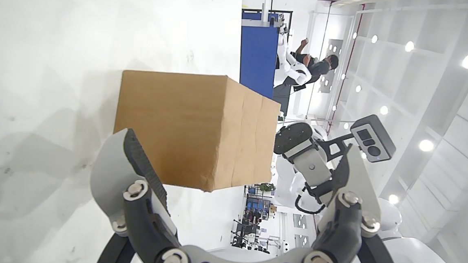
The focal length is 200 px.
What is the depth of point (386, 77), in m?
5.41
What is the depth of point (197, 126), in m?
0.14
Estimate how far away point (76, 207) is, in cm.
11.5
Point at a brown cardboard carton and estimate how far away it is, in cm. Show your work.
Pixel: (204, 132)
Opposite edges: (188, 187), (202, 75)
Size in pixels = √((202 - 188)² + (187 - 75)²) = 113 px
Actual size ≈ 7.9 cm
Distance from the camera = focal length × actual size / size in pixels = 200 × 7.9 / 113 = 14.0 cm
